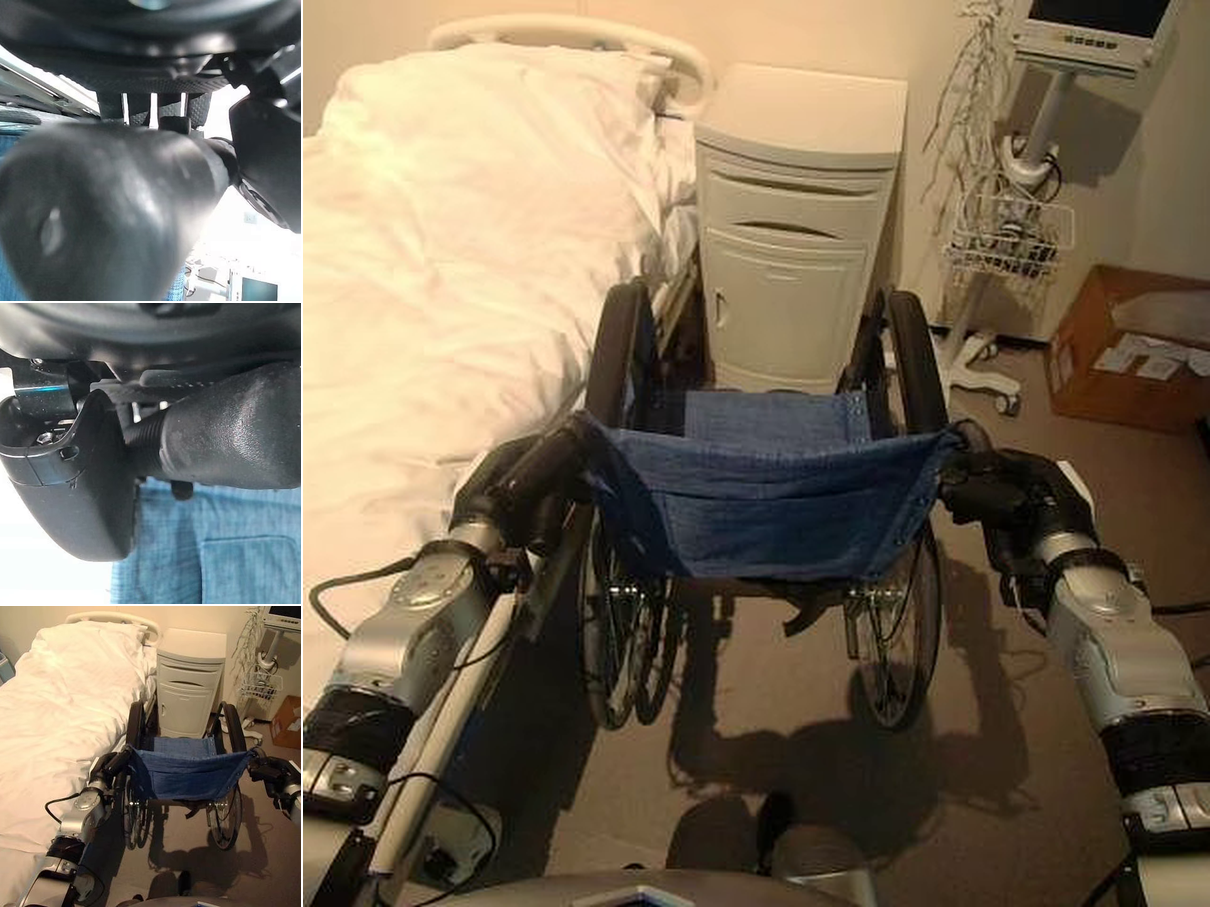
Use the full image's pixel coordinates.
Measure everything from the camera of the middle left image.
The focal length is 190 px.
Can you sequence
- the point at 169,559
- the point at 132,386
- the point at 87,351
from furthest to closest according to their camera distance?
the point at 169,559 → the point at 132,386 → the point at 87,351

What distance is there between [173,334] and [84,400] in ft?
0.109

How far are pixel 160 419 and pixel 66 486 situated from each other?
4.5cm

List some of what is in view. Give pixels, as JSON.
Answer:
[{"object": "blue back cloth", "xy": [228, 554]}]

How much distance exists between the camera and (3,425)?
62 mm

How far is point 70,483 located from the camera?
0.060m

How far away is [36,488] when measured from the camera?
61 mm

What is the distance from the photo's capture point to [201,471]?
0.067 m

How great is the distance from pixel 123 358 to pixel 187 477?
0.047 meters

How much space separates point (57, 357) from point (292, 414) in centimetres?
6.8

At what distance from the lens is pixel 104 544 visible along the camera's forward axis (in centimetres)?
7.5

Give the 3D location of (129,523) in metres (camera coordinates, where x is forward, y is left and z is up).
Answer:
(0.086, 0.009, -0.032)

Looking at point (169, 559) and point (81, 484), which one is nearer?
point (81, 484)

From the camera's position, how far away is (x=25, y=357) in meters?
0.057

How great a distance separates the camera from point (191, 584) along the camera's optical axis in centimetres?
18.1

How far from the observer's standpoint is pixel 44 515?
0.067 m

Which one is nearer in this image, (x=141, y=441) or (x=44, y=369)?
(x=44, y=369)

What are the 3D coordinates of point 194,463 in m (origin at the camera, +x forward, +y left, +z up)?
(0.067, -0.016, -0.004)
